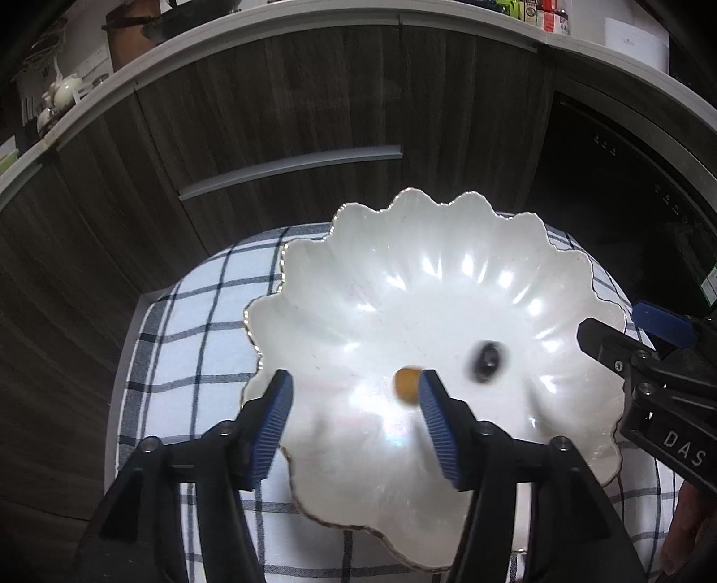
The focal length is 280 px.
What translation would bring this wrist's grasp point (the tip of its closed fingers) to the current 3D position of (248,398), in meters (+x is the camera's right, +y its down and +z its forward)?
(-0.056, 0.014, 0.003)

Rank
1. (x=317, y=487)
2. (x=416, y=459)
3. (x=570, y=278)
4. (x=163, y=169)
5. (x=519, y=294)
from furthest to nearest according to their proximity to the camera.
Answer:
(x=163, y=169) > (x=519, y=294) > (x=570, y=278) > (x=416, y=459) > (x=317, y=487)

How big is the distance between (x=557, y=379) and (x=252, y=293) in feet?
0.950

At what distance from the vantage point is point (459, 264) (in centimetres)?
24.3

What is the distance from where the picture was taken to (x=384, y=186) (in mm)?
661

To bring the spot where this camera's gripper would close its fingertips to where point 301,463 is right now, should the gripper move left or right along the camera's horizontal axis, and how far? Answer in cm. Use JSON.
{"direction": "left", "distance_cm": 2.7}

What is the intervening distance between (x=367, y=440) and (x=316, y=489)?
2.49 inches

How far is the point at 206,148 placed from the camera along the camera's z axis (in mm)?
495

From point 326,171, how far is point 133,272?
0.743 metres

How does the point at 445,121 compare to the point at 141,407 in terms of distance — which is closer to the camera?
the point at 141,407

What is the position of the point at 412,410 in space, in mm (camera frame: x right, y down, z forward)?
(41, 75, 183)

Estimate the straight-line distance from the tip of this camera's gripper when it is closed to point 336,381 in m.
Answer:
0.070

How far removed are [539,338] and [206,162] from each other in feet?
2.332

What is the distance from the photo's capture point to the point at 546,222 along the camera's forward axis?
0.609 metres

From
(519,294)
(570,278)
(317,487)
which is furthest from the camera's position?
(519,294)

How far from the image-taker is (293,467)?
11.9 cm

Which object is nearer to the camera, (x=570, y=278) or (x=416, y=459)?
(x=416, y=459)

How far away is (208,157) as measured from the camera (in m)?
0.514

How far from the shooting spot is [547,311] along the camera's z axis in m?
0.201

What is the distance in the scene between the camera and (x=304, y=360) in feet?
0.624

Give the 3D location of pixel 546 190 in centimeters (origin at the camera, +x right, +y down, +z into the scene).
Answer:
(52.4, -31.3, 56.7)

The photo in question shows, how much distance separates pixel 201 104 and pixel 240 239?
40.4 centimetres

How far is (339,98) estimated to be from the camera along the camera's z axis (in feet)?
1.518

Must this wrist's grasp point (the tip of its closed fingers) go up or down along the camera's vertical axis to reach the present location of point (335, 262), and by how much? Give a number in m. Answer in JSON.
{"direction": "up", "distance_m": 0.071}

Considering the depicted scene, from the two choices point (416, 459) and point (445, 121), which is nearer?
point (416, 459)

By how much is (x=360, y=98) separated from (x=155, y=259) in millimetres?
757

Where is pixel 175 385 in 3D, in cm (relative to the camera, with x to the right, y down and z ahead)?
(-16.3, 7.2, 20.5)
